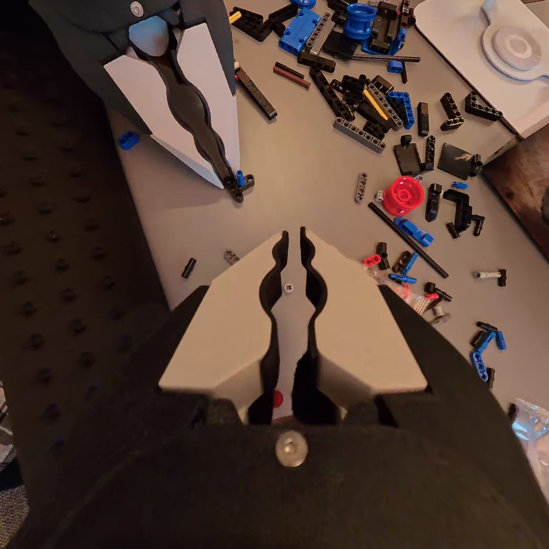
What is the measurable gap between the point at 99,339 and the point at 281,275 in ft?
0.43

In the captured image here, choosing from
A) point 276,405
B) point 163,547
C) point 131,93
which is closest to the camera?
point 163,547

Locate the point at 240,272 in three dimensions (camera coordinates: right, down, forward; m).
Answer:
(-0.012, -0.001, 0.101)

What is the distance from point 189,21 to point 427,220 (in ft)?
0.77

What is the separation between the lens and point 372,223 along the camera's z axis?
9.46 inches

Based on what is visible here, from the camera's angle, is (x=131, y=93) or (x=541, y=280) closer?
(x=131, y=93)

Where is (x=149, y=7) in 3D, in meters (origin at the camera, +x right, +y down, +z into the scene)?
(-0.066, -0.144, 0.144)

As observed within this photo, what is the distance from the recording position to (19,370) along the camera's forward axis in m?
0.18

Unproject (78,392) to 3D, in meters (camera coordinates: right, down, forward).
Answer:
(-0.117, 0.070, 0.181)

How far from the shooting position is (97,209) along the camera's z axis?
0.20 m

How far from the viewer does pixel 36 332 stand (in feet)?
0.61

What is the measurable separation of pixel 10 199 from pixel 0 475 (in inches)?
11.97

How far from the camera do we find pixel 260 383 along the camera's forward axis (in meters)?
0.07

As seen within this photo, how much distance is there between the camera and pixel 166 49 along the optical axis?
17.9 centimetres

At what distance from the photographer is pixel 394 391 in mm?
63

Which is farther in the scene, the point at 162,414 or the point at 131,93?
the point at 131,93

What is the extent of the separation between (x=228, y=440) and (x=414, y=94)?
0.35 metres

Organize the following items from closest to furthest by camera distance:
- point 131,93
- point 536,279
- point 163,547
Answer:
point 163,547, point 131,93, point 536,279

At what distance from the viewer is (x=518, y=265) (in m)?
0.24

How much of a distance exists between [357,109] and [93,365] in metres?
0.30

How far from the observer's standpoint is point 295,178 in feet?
0.80

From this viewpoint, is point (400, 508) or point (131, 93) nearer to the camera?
point (400, 508)

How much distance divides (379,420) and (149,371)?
0.179 feet
